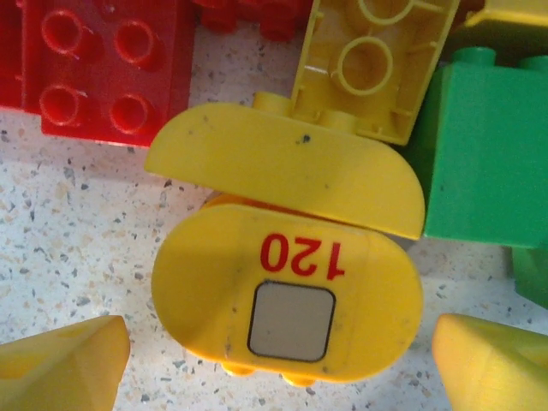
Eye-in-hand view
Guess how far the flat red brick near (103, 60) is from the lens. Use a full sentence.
The flat red brick near (103, 60) is at a depth of 3.1 inches.
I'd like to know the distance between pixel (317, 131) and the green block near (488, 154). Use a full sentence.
The 3D distance between pixel (317, 131) and the green block near (488, 154) comes to 1.5 inches.
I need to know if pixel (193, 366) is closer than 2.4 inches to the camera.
No
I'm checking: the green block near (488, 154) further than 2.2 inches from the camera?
Yes
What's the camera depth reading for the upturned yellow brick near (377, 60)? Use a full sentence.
Looking through the camera, the upturned yellow brick near (377, 60) is about 3.2 inches away.
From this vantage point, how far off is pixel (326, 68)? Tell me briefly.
The camera's distance to pixel (326, 68) comes out to 3.3 inches.
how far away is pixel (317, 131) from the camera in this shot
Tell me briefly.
Pixel (317, 131) appears at a camera distance of 2.8 inches.
